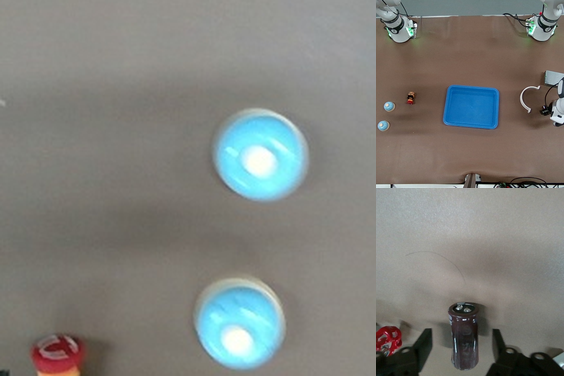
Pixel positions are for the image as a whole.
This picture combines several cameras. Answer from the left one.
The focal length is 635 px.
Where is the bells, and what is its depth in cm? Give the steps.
Position in the image: (239, 322)
Endpoints: (234, 279), (245, 368)
Span in pixels = √((245 - 234)² + (368 - 279)²) = 90 px
Physical span ≈ 6.3 cm
Depth = focal length · physical span / span in pixels = 635 · 6.3 / 90 = 44.5 cm
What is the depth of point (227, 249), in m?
0.468
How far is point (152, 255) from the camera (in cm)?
47.2
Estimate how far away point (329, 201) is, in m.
0.459
